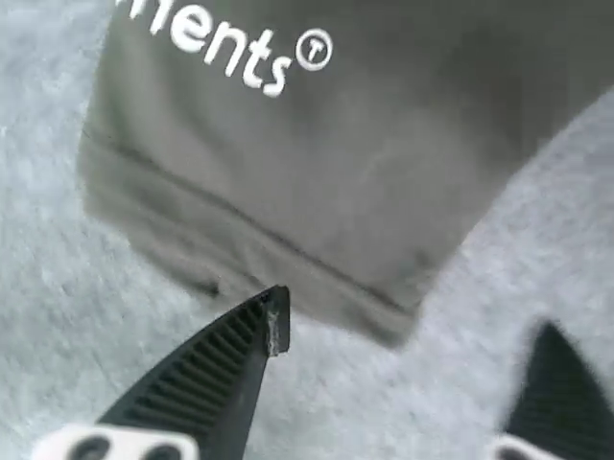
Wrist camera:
From the camera, how far is point [584, 308] (cm)?
Answer:
Looks like 20.6cm.
please estimate depth for point [87, 379]
I need it in cm.
Answer:
Depth: 24.5cm.
Is point [325, 277] set back farther from the camera than point [158, 46]?
Answer:
yes
Which is further off, point [495, 211] or point [126, 440]?
Answer:
Point [495, 211].
